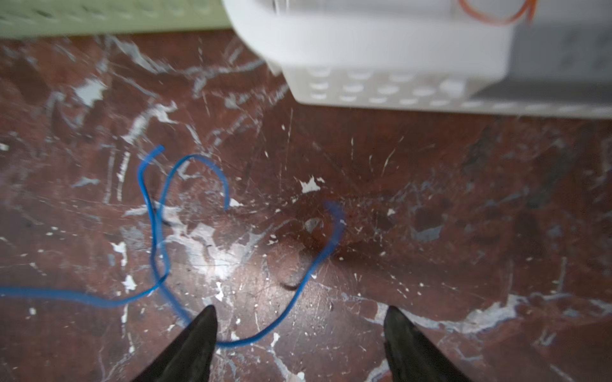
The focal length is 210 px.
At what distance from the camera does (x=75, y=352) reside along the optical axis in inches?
6.29

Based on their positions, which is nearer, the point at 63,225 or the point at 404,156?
the point at 404,156

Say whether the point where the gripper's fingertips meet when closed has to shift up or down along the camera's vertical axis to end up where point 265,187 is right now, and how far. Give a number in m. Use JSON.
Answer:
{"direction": "up", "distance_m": 0.054}

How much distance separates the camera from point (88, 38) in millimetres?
139

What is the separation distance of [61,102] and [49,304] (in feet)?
0.451

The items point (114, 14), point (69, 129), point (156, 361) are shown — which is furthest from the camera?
point (69, 129)

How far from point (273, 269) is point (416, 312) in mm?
94

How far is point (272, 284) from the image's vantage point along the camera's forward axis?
142 mm

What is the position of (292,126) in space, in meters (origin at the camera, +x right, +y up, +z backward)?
(-0.004, 0.038, -0.133)

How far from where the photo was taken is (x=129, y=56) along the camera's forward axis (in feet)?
0.453

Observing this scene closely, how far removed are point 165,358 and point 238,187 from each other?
8.9 cm

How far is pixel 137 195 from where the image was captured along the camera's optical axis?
0.477ft

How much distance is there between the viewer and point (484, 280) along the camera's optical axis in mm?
131

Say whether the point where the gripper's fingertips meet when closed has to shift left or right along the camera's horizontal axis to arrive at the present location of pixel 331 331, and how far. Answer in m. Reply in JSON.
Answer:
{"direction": "right", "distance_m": 0.020}

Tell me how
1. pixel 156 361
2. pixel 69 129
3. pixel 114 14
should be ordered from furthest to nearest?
pixel 69 129
pixel 114 14
pixel 156 361

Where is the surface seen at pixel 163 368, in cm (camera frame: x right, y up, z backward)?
(-4.0, -4.8, -6.3)

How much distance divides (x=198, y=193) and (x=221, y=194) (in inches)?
0.62

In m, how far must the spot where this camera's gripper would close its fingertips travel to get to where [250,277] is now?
0.058

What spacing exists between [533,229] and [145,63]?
0.256 m

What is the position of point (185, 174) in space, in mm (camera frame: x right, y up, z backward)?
(-75, 11, -141)

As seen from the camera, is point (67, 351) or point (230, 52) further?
point (67, 351)

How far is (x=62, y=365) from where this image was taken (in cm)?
16.2

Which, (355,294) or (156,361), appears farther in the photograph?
(355,294)

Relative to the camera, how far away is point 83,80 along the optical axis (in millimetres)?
142

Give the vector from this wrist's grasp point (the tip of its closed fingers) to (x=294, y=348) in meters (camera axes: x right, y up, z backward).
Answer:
(-0.004, -0.048, -0.049)

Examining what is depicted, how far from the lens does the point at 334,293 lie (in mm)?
139

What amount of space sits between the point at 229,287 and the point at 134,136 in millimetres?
114
